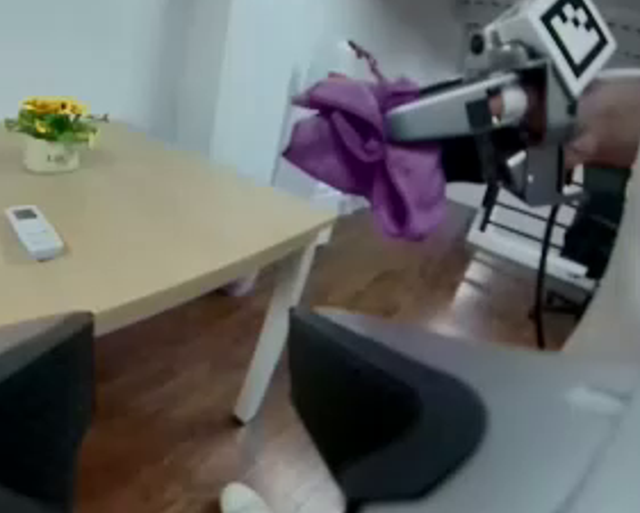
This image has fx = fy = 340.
depth to the spot at (158, 21)	1011 mm
distance camera to the spot at (276, 94)	1483 mm
the spot at (171, 443) vs the spot at (231, 249) nearer	The spot at (231, 249)
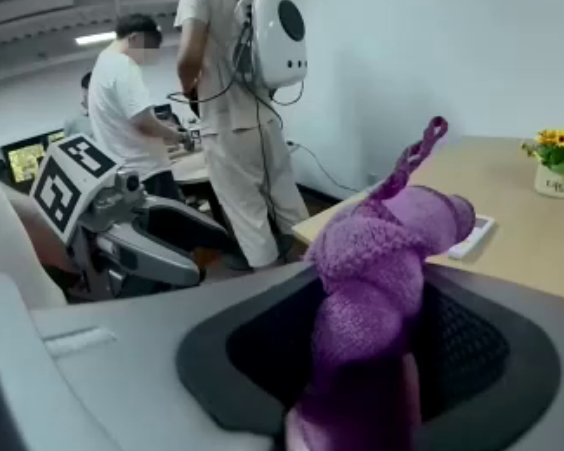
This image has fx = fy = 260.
depth to the spot at (410, 30)	947 mm
distance camera to the spot at (530, 221)	382 mm
the spot at (181, 18) vs the spot at (162, 209) nearer	The spot at (162, 209)
